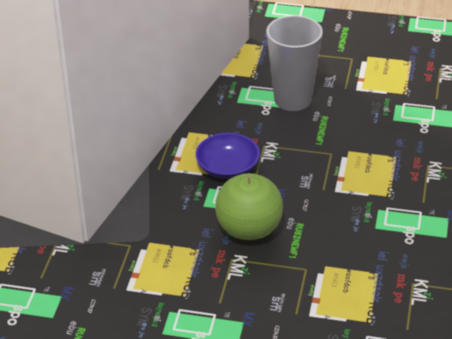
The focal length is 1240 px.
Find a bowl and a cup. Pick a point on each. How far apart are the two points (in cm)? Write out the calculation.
Bowl: at (227, 155), depth ≈ 162.2 cm
Cup: at (294, 60), depth ≈ 163.0 cm
Difference in the image plane ≈ 15.2 cm
Depth difference = 163.0 − 162.2 = 0.8 cm
Total distance = √(difference in the image plane² + depth difference²) = √(15.2² + 0.8²) = 15.2 cm
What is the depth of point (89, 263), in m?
1.481
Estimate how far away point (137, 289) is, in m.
1.447
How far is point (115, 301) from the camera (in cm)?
143.4
